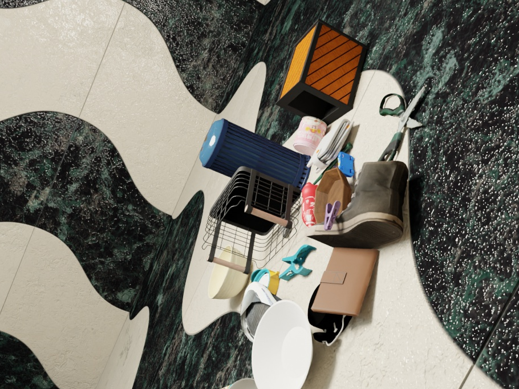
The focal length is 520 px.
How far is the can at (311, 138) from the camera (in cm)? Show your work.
Edge pixels: (317, 118), (300, 153)
Real size across the line of sight ≈ 9.6 cm
Apparent size = sqrt((317 - 300)^2 + (153 - 118)^2) = 39 px
Depth = focal length * real size / apparent size = 520 * 9.6 / 39 = 128.0 cm
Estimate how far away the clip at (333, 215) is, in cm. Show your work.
Edge pixels: (336, 200), (324, 230)
Real size across the line of sight ≈ 5.1 cm
Apparent size = sqrt((336 - 324)^2 + (230 - 200)^2) = 32 px
Depth = focal length * real size / apparent size = 520 * 5.1 / 32 = 82.9 cm
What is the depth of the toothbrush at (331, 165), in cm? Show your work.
Edge pixels: (304, 188), (350, 142)
Real size across the line of sight ≈ 14.5 cm
Apparent size = sqrt((350 - 304)^2 + (188 - 142)^2) = 65 px
Depth = focal length * real size / apparent size = 520 * 14.5 / 65 = 116.0 cm
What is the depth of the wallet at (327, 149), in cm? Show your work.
Edge pixels: (348, 119), (315, 172)
Real size across the line of sight ≈ 13.7 cm
Apparent size = sqrt((348 - 315)^2 + (172 - 119)^2) = 62 px
Depth = focal length * real size / apparent size = 520 * 13.7 / 62 = 114.9 cm
